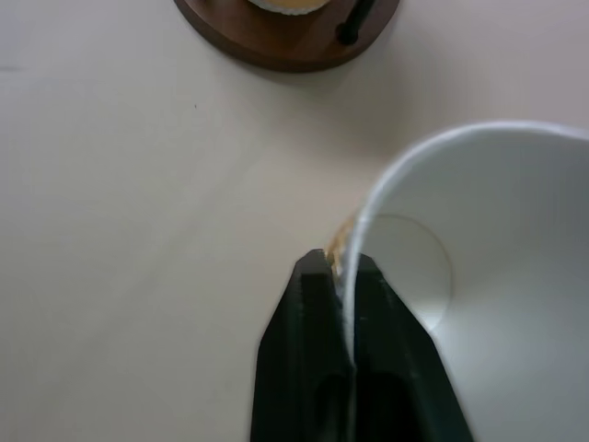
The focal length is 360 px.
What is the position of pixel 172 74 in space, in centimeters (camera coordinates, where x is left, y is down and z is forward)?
(5.0, -6.3, 15.5)

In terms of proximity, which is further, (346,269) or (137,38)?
(137,38)

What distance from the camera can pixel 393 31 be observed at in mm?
176

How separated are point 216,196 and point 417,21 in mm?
132

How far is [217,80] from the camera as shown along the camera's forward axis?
0.523ft

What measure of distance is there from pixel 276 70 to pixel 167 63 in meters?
0.05

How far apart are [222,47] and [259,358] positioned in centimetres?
14.1

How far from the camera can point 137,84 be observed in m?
0.15

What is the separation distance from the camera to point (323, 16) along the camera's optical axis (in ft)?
0.54

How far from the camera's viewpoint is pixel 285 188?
159 mm

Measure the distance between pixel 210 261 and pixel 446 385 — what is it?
10.7 centimetres

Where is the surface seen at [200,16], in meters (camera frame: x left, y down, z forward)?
(0.038, -0.086, 0.151)

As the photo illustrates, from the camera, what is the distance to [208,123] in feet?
0.51

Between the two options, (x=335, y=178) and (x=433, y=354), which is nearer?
(x=433, y=354)

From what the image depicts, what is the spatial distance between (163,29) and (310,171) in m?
0.09

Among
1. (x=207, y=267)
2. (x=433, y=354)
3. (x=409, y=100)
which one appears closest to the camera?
(x=433, y=354)

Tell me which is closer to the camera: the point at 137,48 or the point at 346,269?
the point at 346,269

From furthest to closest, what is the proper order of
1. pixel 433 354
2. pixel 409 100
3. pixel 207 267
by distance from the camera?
pixel 409 100
pixel 207 267
pixel 433 354

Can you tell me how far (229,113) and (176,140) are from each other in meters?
0.03

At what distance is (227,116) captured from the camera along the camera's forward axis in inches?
6.24

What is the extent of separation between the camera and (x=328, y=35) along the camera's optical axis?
0.539 ft

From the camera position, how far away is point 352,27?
15.7 cm

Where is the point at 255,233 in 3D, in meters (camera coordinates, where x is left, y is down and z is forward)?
(0.015, 0.005, 0.154)
